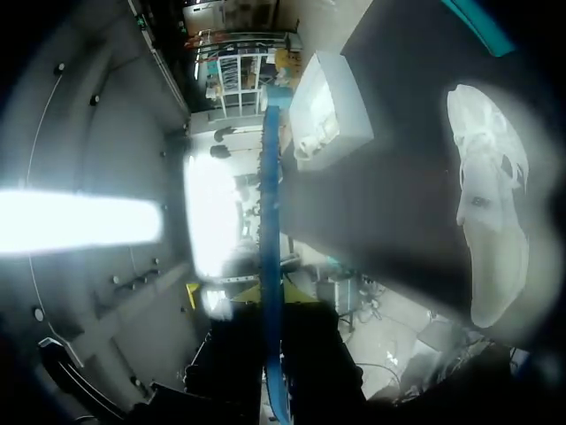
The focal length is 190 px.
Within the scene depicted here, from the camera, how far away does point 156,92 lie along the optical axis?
2.755m

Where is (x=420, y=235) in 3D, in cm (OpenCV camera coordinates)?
(28.5, 4.2, 28.8)

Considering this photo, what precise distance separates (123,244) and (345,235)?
3.169 metres

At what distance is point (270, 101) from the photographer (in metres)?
3.127

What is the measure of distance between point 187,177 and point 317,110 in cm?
481.2

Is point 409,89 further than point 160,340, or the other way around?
point 160,340

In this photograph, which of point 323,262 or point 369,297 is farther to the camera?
point 323,262

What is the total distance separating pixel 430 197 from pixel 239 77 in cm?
394.7

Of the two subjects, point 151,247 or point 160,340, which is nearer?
point 160,340

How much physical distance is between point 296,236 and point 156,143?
13.635ft

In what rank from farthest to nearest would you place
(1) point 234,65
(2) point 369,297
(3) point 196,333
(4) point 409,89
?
(3) point 196,333, (1) point 234,65, (2) point 369,297, (4) point 409,89

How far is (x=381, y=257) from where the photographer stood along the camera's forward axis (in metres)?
0.426

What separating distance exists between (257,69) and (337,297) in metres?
3.993

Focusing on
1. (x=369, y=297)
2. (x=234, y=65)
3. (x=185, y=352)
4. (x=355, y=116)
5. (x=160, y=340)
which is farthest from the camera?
(x=185, y=352)

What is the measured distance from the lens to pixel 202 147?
15.303ft

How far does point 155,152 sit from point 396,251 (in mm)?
4720

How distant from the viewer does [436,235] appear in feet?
0.806

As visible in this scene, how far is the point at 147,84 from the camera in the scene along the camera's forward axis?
7.706ft

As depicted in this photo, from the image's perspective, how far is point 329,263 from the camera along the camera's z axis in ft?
7.501

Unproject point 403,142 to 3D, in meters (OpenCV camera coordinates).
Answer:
(0.259, -0.148, 0.296)

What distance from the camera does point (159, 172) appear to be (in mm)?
3815

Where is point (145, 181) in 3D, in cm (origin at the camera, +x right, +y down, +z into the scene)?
(-275.8, -71.0, 318.6)

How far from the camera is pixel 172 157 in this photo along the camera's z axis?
178.77 inches
